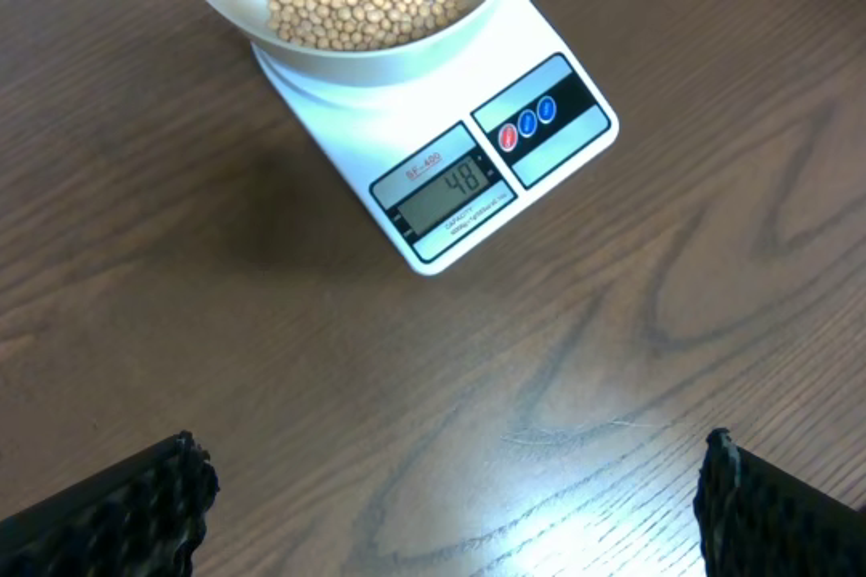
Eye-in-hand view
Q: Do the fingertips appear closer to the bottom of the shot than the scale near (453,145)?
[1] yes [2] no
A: 1
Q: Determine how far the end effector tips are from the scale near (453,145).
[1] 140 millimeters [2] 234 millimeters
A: 2
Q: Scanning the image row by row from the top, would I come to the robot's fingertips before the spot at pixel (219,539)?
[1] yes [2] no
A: 1
